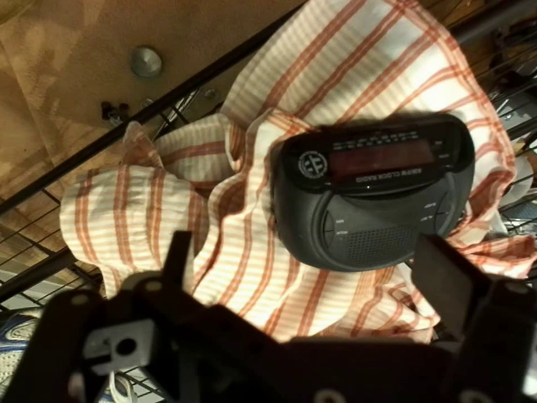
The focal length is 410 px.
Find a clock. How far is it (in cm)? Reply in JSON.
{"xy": [372, 196], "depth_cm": 26.5}
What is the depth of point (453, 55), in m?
0.255
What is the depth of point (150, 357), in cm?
11.7
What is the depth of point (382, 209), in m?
0.270
